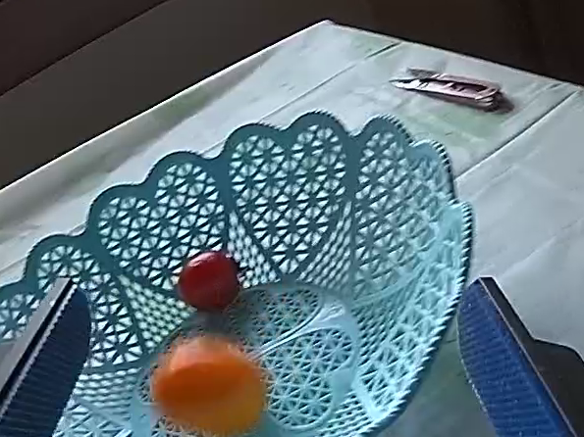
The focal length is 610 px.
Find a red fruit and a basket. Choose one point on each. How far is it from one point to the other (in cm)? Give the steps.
Red fruit: at (208, 280), depth ≈ 26.2 cm
Basket: at (375, 197), depth ≈ 24.9 cm
Offset across the image ≈ 8.1 cm
Depth offset = 26.2 - 24.9 = 1.3 cm
Total distance = √(offset across the image² + depth offset²) = √(8.1² + 1.3²) = 8.2 cm
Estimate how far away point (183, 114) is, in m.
0.522
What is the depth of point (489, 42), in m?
0.801
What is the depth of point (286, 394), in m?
0.210
